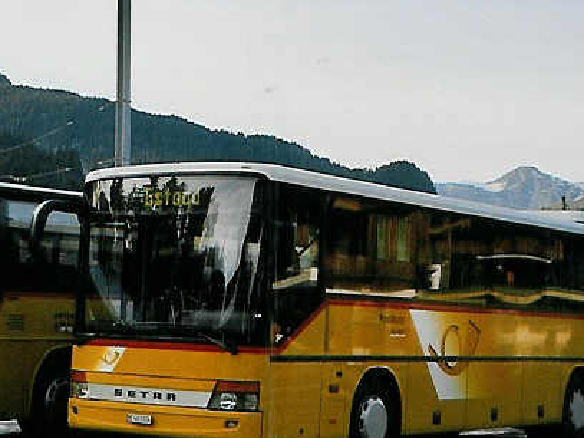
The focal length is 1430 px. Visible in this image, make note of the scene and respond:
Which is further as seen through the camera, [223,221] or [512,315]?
[512,315]

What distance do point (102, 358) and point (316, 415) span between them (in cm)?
210

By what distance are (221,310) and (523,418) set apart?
6133mm

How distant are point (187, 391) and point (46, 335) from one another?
383 cm

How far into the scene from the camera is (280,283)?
13.0 meters

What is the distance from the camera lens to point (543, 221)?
18189 millimetres

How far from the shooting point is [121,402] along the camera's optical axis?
43.9ft

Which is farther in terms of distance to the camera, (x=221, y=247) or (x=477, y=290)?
(x=477, y=290)

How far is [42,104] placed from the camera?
120 feet

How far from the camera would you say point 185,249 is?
518 inches

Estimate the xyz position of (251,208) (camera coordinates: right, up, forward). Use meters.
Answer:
(-0.36, 0.09, 12.98)

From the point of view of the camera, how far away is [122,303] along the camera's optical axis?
13.5 meters

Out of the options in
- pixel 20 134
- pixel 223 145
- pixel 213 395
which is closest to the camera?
pixel 213 395

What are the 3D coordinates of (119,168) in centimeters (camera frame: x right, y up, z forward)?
(-167, 49, 1381)

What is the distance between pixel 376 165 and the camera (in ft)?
48.5

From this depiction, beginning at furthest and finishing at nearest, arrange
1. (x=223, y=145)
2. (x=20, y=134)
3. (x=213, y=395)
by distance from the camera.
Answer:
(x=20, y=134)
(x=223, y=145)
(x=213, y=395)

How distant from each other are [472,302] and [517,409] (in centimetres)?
188

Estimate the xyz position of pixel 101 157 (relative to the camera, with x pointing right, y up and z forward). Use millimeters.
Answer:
(-4630, 1497, 34562)

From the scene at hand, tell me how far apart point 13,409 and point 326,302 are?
4315 mm

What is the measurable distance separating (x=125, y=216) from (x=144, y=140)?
10.5 m

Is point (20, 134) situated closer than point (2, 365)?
No

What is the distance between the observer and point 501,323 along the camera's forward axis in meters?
17.1

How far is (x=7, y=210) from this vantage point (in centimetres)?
1603
